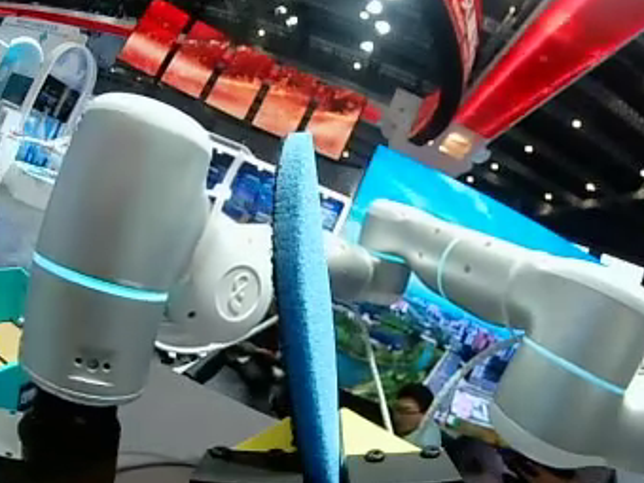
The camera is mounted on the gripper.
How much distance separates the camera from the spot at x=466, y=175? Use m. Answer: about 7.128 m
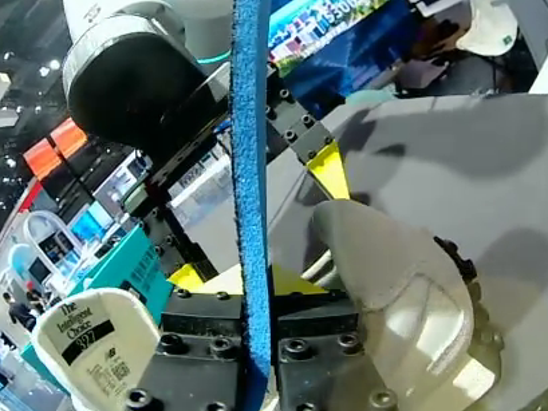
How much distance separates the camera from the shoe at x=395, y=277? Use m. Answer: about 0.088 m
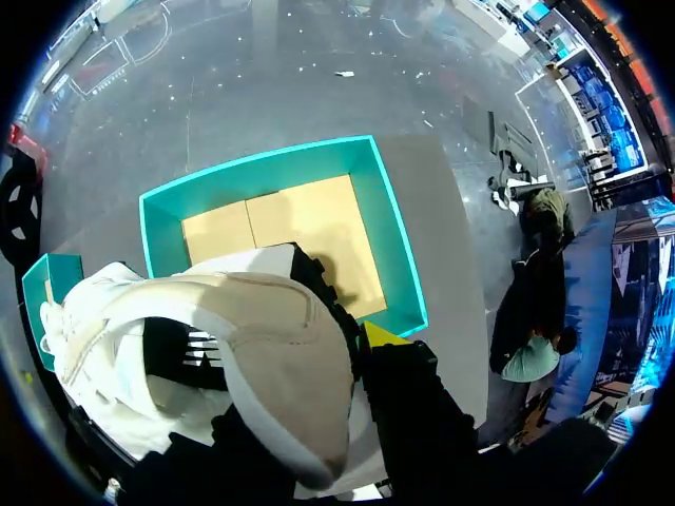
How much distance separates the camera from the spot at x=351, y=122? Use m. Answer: about 1.302 m
